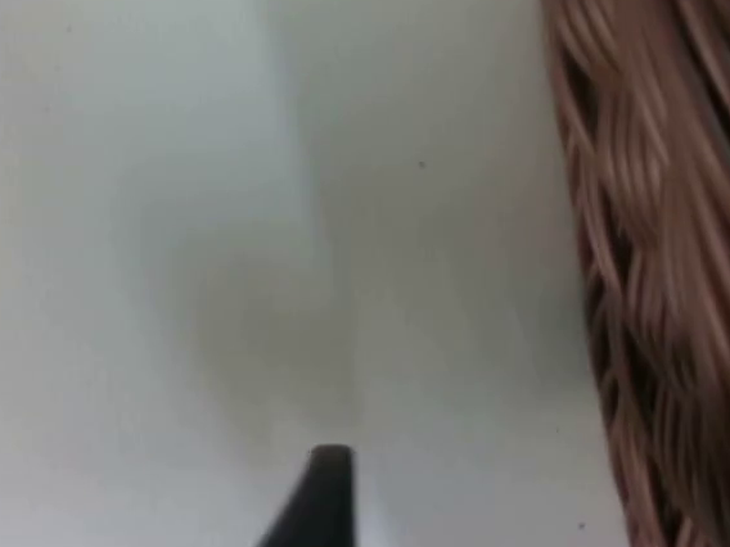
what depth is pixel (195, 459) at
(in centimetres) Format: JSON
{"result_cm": 13.9}
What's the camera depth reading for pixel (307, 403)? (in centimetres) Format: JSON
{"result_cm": 14.4}
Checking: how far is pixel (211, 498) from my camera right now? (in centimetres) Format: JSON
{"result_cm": 14.1}
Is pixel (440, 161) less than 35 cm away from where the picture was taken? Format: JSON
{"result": true}
